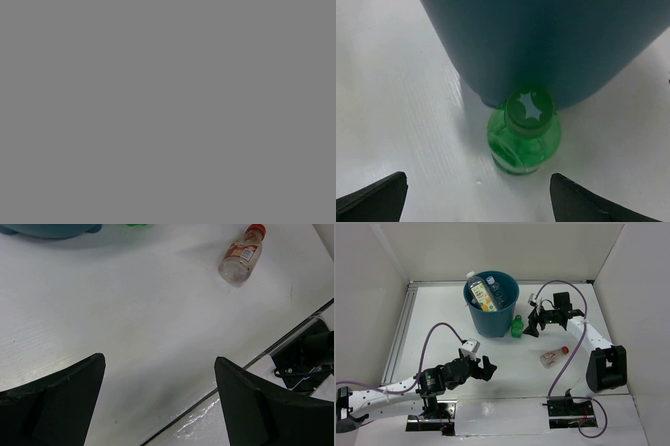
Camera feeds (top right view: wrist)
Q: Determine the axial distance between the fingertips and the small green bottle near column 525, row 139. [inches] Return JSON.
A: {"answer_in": 1.7}
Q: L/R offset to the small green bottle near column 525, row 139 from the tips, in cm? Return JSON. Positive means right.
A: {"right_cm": 3.4}
